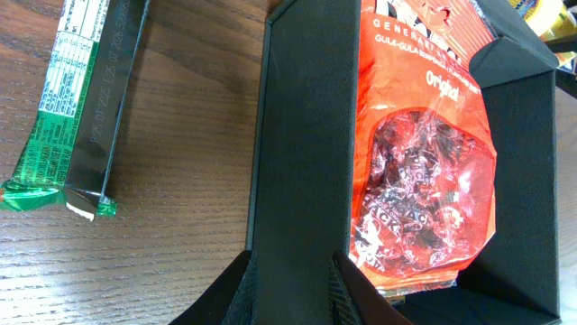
Q1. Tell me whether the green foil-wrapped bar seen at column 77, row 99 is above or below the gripper axis in the wrist view, and how far. In centimetres, please.
A1. 4.4 cm up

Q2. Tell me whether the red bag seen at column 424, row 154 is above or below the gripper axis in the wrist view, and how far. In centimetres, please.
A2. 1.6 cm up

Q3. Which direction, left or right, aligns the end effector with the green foil-wrapped bar seen at column 77, row 99?
A3. left

Q4. If you want to line up with the red bag seen at column 424, row 154, is it a left or a right move?
A4. right

